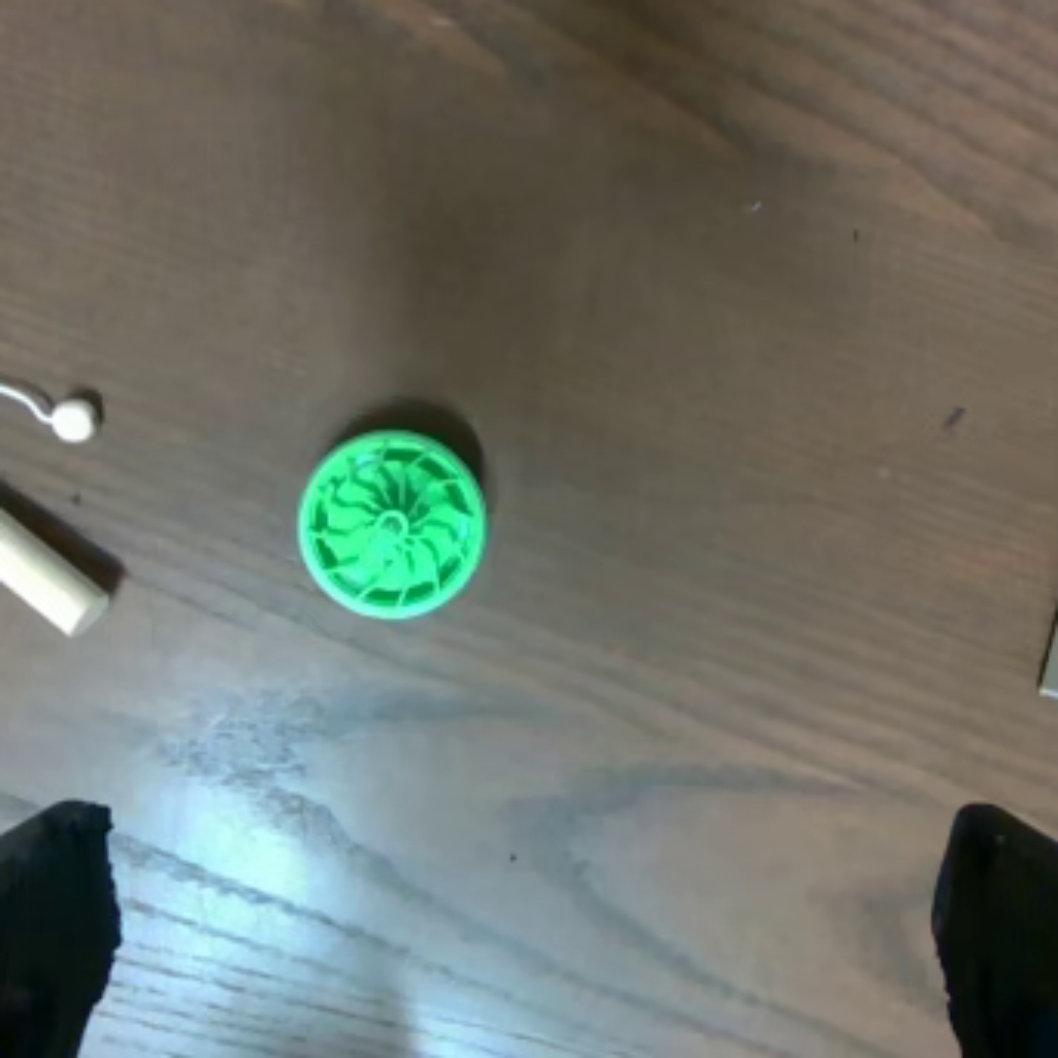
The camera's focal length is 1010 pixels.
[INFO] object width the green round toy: 2 inches.
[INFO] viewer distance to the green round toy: 11 inches.
